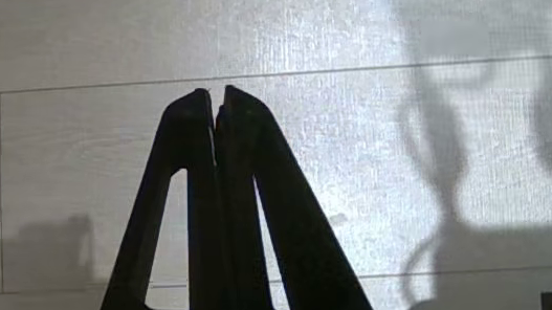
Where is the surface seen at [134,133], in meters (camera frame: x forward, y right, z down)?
(0.649, -0.138, -0.021)

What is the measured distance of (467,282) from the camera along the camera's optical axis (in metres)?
0.666

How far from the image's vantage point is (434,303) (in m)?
0.661

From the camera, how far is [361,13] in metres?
0.684

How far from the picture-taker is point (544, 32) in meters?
0.699

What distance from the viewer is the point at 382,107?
2.220 feet

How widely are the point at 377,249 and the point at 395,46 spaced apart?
7.71 inches

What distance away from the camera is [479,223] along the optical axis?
67.3cm

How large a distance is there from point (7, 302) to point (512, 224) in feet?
1.572

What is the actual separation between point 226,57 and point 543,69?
30.0 cm

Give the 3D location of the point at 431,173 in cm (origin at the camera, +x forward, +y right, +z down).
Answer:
(67.4, 14.2, 1.7)

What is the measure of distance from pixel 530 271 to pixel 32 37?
1.714 ft

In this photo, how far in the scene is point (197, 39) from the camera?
0.666 meters

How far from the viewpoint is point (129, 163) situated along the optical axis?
2.117ft

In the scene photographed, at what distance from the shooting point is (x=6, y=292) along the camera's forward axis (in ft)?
2.032

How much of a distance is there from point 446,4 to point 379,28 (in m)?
0.069

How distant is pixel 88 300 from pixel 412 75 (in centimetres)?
37.6

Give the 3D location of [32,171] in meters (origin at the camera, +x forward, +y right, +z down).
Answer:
(0.635, -0.236, 0.016)
